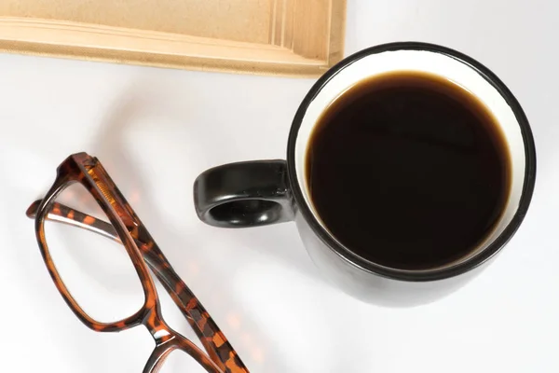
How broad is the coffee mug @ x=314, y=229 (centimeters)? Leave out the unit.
11.8
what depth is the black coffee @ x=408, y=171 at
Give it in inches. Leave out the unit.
15.4
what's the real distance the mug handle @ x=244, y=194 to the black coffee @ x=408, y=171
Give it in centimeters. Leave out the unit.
6.3
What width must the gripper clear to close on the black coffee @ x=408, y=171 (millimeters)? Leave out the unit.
74
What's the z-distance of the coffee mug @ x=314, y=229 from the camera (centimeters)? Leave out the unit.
35.4
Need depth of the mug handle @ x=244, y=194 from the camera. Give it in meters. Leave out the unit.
0.368
